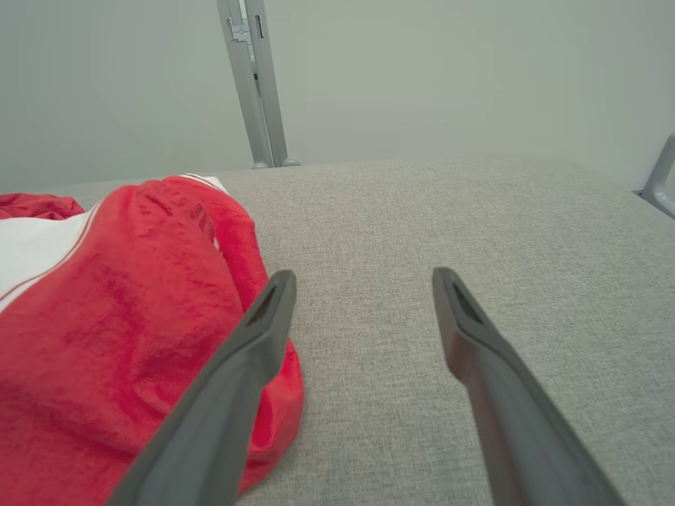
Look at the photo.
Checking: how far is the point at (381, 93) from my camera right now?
Approximately 25.4 inches.
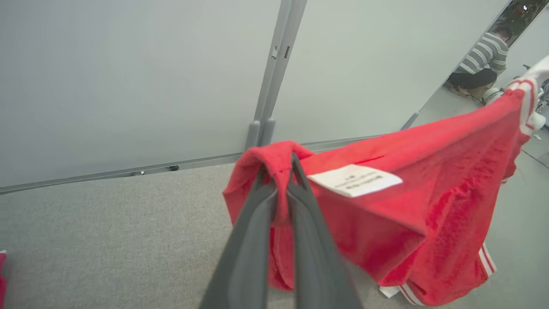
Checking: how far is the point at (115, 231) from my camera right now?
Approximately 10.6 inches.
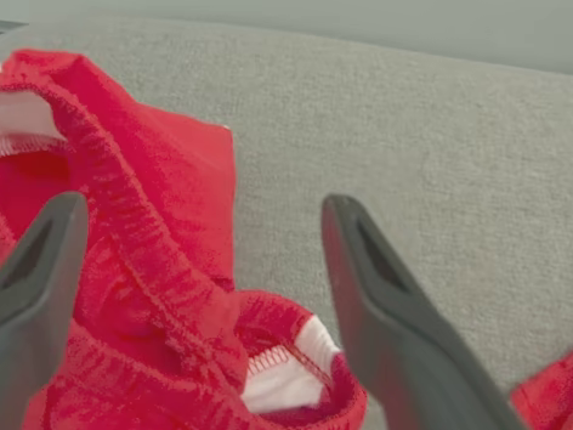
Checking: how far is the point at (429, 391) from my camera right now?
Approximately 3.0 inches.
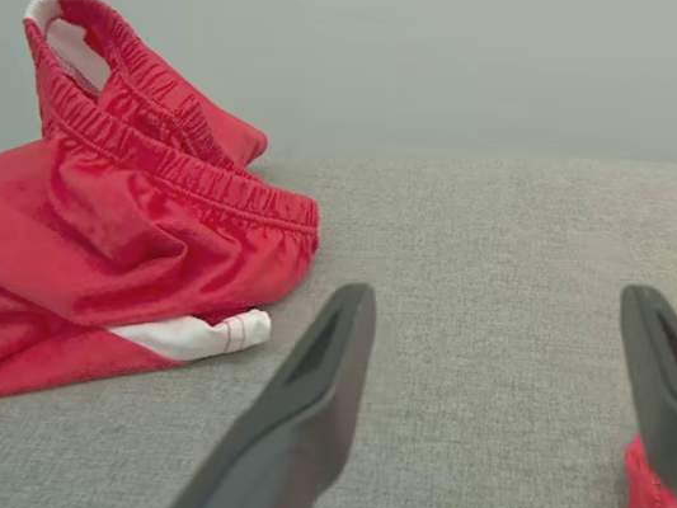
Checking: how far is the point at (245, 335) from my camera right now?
Approximately 10.0 inches.
